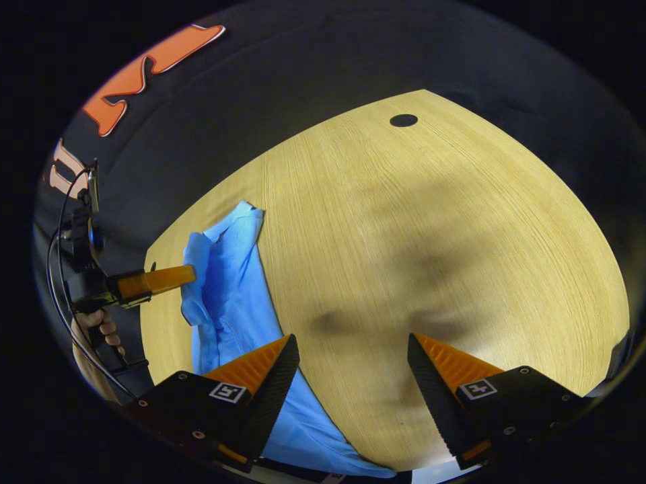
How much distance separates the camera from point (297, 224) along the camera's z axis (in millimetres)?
320

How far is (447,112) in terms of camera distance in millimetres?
290

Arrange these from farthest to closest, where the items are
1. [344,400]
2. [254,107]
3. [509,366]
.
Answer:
1. [254,107]
2. [344,400]
3. [509,366]

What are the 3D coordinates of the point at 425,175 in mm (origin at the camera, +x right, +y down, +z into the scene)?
(134, -102, 252)

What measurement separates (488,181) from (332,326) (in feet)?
0.91

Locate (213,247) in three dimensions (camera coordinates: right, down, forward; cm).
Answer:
(-21.7, 1.0, 38.9)

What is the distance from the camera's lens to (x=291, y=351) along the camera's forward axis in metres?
0.13

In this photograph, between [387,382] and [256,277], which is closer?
[387,382]

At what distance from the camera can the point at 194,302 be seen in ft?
0.87

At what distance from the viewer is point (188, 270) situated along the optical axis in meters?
0.28

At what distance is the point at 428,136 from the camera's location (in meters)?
0.28

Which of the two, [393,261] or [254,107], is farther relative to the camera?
[254,107]

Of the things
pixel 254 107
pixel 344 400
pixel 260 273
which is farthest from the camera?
pixel 254 107

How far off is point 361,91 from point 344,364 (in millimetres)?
565

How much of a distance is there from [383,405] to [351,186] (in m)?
0.32

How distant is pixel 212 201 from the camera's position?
51.4cm

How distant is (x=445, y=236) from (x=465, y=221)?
33 millimetres

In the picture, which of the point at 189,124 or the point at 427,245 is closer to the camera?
the point at 427,245

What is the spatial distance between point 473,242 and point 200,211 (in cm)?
61.2

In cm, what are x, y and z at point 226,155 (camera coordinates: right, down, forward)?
(-24.6, -24.2, 46.1)

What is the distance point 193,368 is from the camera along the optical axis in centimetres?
28.8

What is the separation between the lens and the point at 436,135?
0.903 feet

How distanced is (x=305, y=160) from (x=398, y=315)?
348mm
